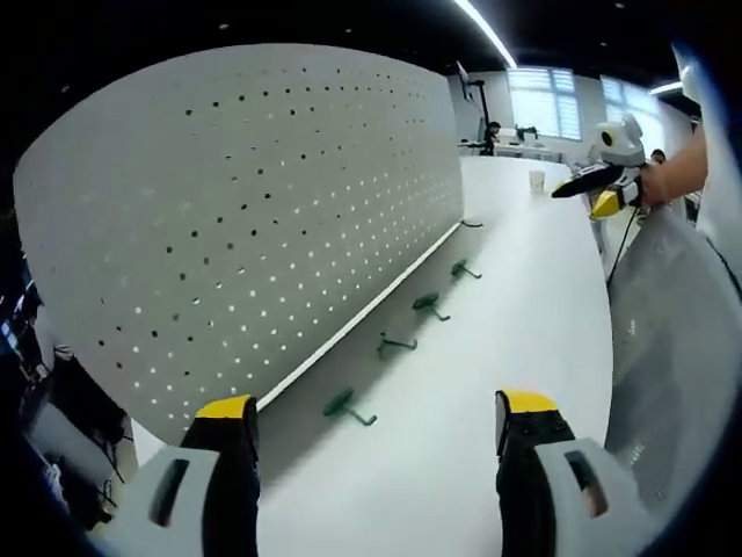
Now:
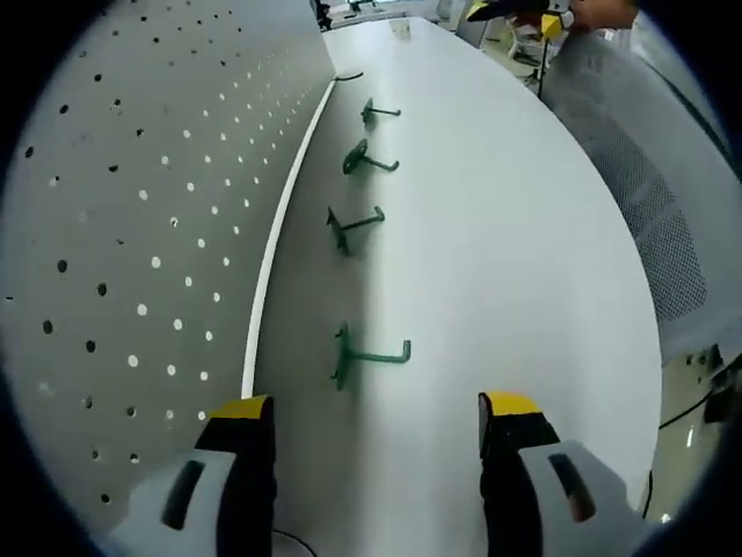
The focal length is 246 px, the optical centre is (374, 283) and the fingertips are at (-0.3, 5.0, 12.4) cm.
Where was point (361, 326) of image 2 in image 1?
[359, 397]
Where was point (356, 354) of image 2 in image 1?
[346, 408]
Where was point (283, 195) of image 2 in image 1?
[366, 308]
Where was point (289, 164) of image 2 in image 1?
[384, 284]
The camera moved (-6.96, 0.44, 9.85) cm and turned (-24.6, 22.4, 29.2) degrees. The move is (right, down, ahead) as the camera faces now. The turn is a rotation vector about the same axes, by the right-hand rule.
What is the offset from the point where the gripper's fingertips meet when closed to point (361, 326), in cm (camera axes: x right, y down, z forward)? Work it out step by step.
Same point in image 1: (359, 397)
Lens distortion: too large to triangulate
Estimated depth ~ 16.3 cm
Right of the camera = (x - centre x) * depth / focal length = (361 - 374) * 16.3 / 246 = -0.9 cm
Down from the camera = (y - centre y) * depth / focal length = (326 - 283) * 16.3 / 246 = 2.8 cm
From the fingertips = (right, down, depth) - fingertips = (-0.9, 2.8, 16.3) - (-0.3, 5.0, 12.4) = (-0.6, -2.2, 3.9) cm
Between the fingers? no
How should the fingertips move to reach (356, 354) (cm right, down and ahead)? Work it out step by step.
Same point in image 1: (346, 408)
Lens distortion: too large to triangulate
Estimated depth ~ 15.6 cm
Right of the camera = (x - centre x) * depth / focal length = (356 - 374) * 15.6 / 246 = -1.1 cm
Down from the camera = (y - centre y) * depth / focal length = (354 - 283) * 15.6 / 246 = 4.5 cm
From the fingertips = (right, down, depth) - fingertips = (-1.1, 4.5, 15.6) - (-0.3, 5.0, 12.4) = (-0.8, -0.5, 3.2) cm
Between the fingers? no
